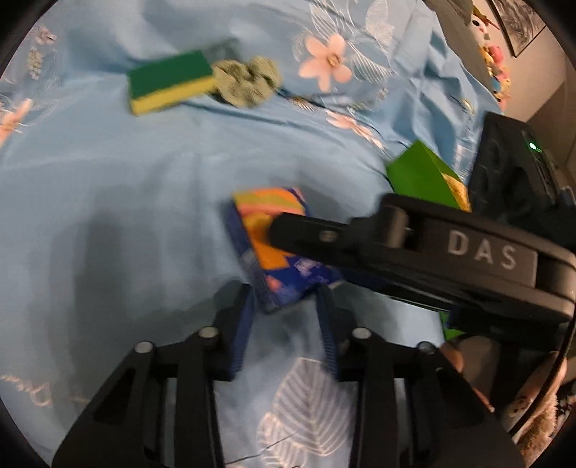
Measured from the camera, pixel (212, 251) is 13.6 cm away.
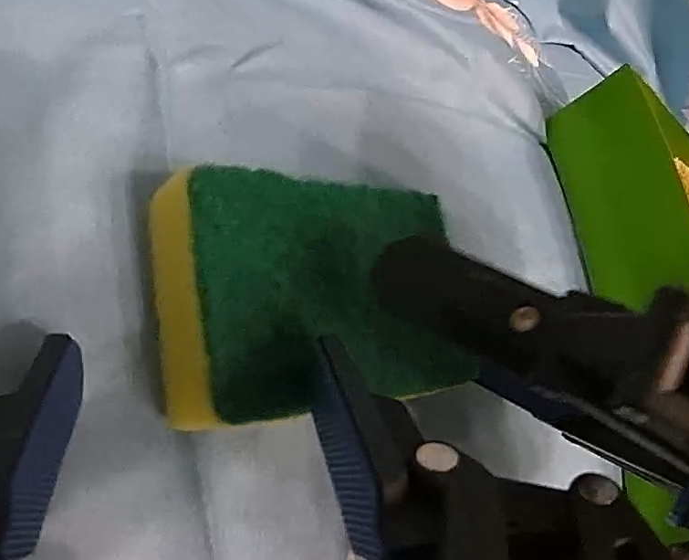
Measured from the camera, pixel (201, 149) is 16.9 cm away.
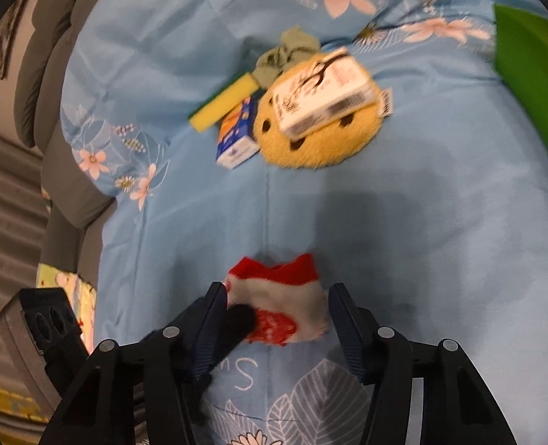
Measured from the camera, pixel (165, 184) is 35.3 cm away.
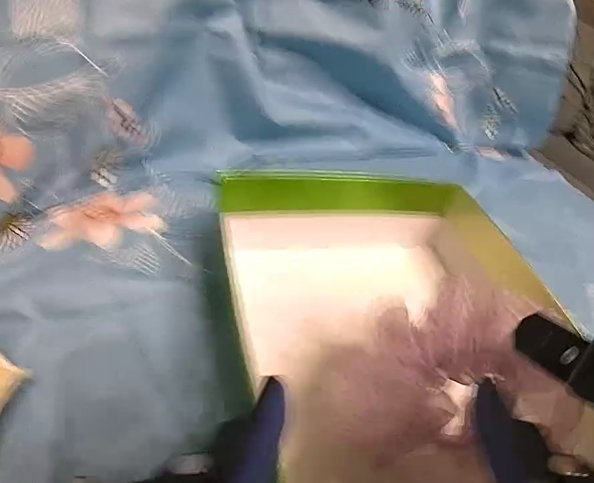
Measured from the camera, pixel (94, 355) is 22.9 cm away.
